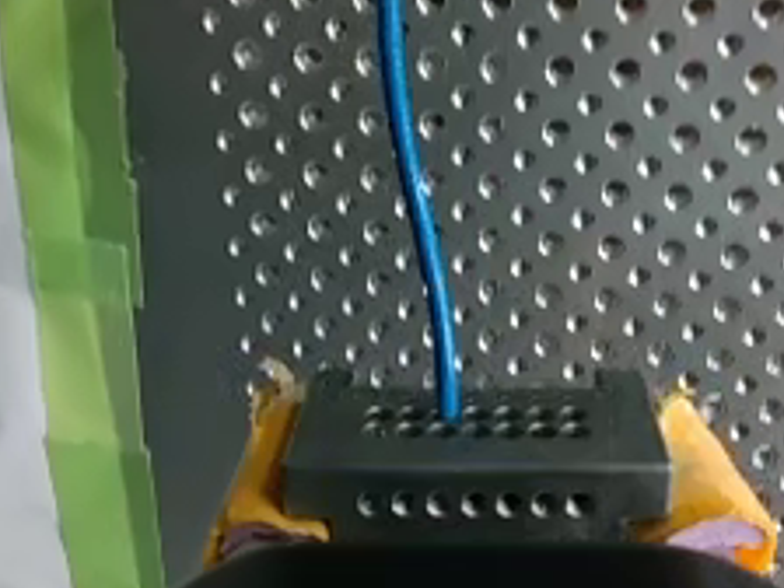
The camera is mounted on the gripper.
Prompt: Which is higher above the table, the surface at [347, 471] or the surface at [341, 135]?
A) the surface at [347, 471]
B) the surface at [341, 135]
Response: A

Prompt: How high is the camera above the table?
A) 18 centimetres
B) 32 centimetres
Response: B

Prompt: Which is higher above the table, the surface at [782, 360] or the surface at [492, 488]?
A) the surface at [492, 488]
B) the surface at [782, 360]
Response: A

